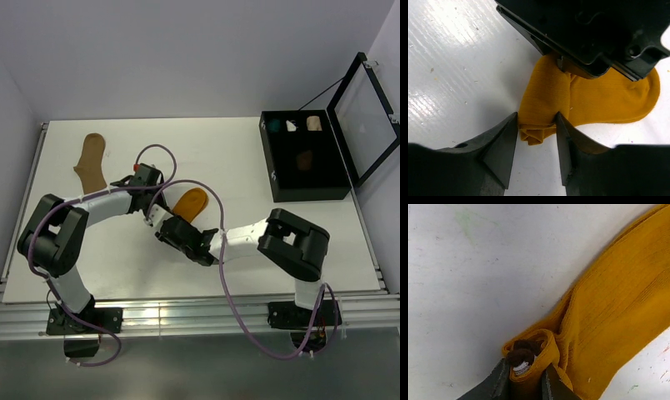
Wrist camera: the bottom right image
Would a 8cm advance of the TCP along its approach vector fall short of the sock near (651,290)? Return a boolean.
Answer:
False
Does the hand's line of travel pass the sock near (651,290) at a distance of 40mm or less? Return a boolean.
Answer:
False
